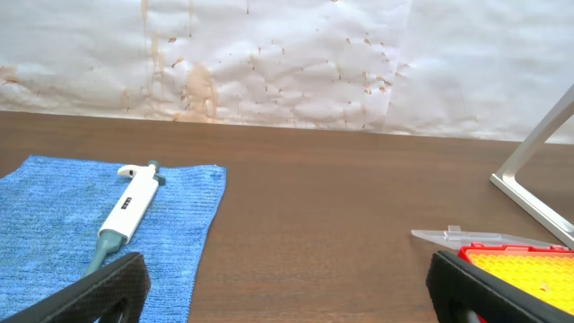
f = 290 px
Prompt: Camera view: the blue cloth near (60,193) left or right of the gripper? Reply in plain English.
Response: The lateral correction needed for the blue cloth near (60,193) is to the left.

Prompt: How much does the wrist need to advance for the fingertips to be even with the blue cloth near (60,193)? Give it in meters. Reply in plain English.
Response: The along-axis distance from the fingertips to the blue cloth near (60,193) works out to 0.22 m.

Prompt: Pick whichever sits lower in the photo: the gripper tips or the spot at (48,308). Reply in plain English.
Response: The spot at (48,308) is lower in the photo.

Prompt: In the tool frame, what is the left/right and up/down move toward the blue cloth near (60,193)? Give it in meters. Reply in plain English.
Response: The alignment correction needed for the blue cloth near (60,193) in the tool frame is 0.30 m to the left and 0.13 m down.

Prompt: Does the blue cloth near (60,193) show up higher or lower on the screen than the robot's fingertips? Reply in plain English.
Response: In the photo, the blue cloth near (60,193) appears higher than the robot's fingertips.

